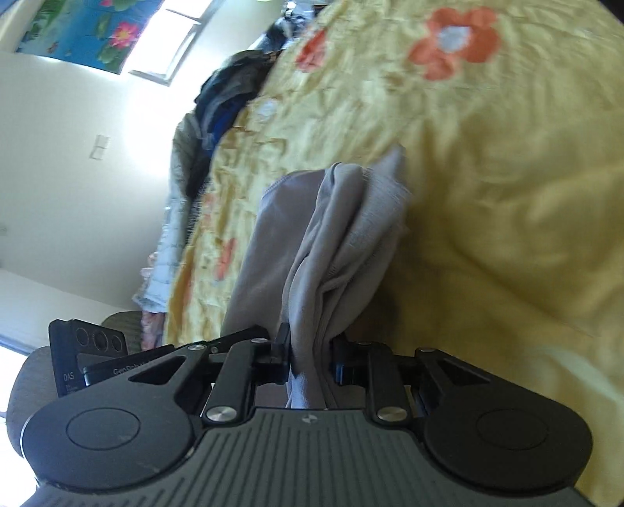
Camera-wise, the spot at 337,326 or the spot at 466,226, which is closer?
The spot at 337,326.

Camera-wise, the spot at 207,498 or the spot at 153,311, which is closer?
The spot at 207,498.

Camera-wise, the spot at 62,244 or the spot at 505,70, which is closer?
The spot at 505,70.

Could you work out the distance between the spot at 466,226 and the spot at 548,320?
6.8 cm.

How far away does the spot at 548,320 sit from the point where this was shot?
9.3 cm.

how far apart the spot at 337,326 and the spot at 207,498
8.6 cm.

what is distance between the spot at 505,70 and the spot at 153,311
128.7 cm.

